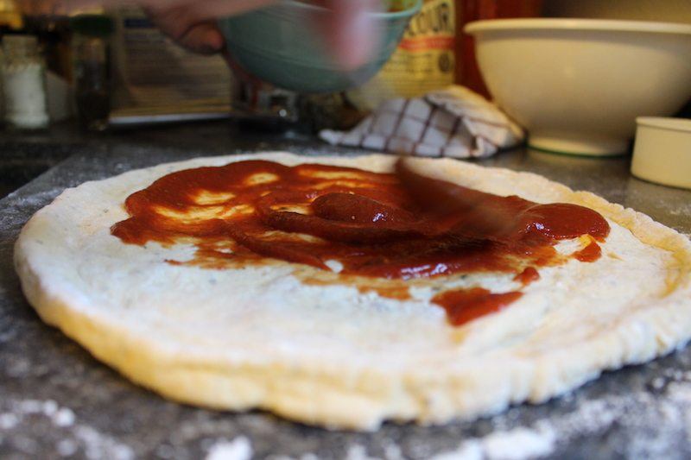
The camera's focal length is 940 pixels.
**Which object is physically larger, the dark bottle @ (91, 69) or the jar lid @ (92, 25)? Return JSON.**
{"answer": "dark bottle"}

